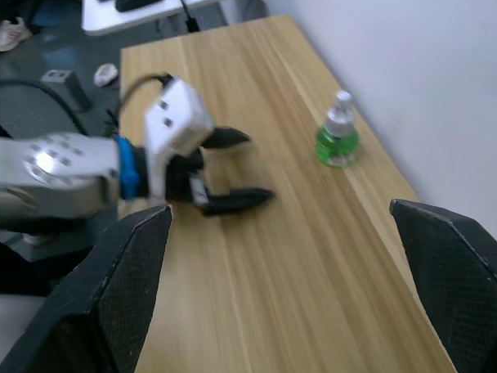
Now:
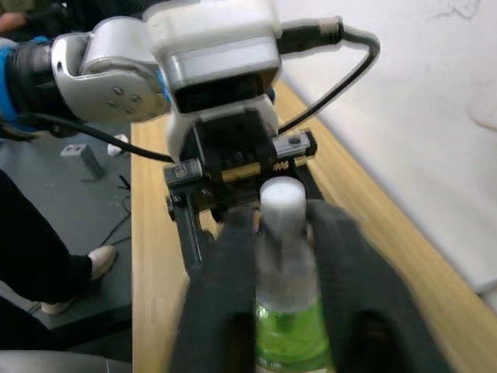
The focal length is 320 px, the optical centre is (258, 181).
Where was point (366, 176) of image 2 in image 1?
[378, 146]
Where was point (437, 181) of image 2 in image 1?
[458, 163]
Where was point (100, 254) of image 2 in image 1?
hidden
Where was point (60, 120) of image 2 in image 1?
moved
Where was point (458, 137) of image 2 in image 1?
out of view
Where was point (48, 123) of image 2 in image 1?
moved
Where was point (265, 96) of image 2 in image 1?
moved
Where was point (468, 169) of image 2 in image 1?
out of view
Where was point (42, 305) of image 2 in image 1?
[25, 235]
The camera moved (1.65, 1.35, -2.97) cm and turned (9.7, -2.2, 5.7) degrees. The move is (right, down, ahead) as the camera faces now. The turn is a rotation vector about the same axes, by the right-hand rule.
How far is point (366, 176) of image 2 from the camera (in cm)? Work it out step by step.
Same point in image 1: (378, 146)
Lens distortion: small
Corrected for the turn = (378, 146) rotated by (-9.7, 2.2, -5.7) degrees = (390, 188)
Disparity in x = 390 - 366 = 24 px
Pixels from centre = 390 - 258 = 132 px
Depth = (focal length * move right - pixels from centre * move ahead) / disparity = (320 * 1.65 - 132 * (-2.97)) / 24 = (528 - (-392.04)) / 24 = 920.04 / 24 = 38.3 cm
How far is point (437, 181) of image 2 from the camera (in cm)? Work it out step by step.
Same point in image 1: (458, 163)
Lens distortion: small
Corrected for the turn = (458, 163) rotated by (-9.7, 2.2, -5.7) degrees = (475, 197)
Disparity in x = 475 - 437 = 38 px
Pixels from centre = 475 - 258 = 217 px
Depth = (focal length * move right - pixels from centre * move ahead) / disparity = (320 * 1.65 - 217 * (-2.97)) / 38 = (528 - (-644.49)) / 38 = 1172.49 / 38 = 30.9 cm
